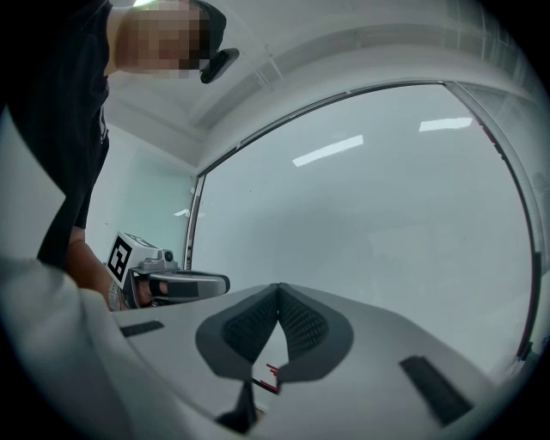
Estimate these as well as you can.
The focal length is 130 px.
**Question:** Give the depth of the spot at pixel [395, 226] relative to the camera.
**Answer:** 19.2 cm

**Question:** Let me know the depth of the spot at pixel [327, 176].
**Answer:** 29.1 cm

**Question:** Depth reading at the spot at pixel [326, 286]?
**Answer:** 23.9 cm

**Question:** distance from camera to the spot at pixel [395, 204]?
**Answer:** 19.9 cm

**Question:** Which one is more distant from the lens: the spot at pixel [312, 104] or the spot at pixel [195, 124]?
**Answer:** The spot at pixel [195, 124]

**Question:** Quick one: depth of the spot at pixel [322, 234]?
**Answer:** 26.9 cm

